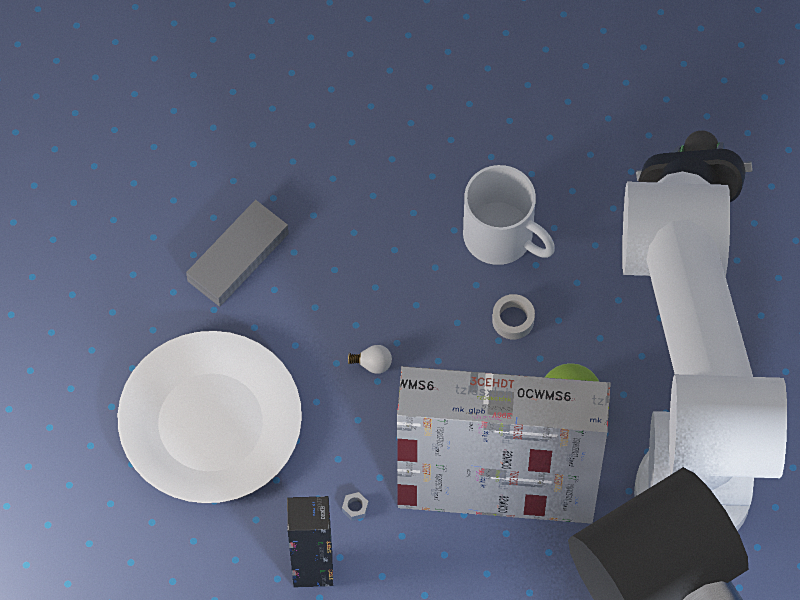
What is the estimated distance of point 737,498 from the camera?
3.424m

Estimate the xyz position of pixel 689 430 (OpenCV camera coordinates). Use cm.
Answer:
(27.6, 12.5, 309.3)

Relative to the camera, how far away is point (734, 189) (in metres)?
3.490

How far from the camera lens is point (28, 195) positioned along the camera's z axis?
3703 millimetres

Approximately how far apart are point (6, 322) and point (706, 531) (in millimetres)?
1141

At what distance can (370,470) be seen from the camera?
3.573 meters

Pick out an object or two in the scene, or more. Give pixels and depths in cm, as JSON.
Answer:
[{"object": "box", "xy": [500, 444], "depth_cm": 334.4}, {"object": "bulb", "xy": [373, 359], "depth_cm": 359.2}]

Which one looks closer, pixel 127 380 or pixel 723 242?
pixel 723 242

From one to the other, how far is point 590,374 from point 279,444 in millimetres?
351

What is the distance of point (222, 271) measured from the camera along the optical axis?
3638 millimetres

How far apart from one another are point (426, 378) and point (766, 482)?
472mm

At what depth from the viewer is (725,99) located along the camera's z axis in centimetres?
374.9

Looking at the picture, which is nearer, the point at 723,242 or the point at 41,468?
the point at 723,242

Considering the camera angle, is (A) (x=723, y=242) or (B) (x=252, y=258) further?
(B) (x=252, y=258)

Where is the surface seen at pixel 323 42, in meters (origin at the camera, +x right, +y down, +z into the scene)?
(-0.089, -0.300, 3.779)

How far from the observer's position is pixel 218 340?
361.2 centimetres

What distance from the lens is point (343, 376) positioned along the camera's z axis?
11.864 feet

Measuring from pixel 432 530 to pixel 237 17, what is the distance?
2.205 feet
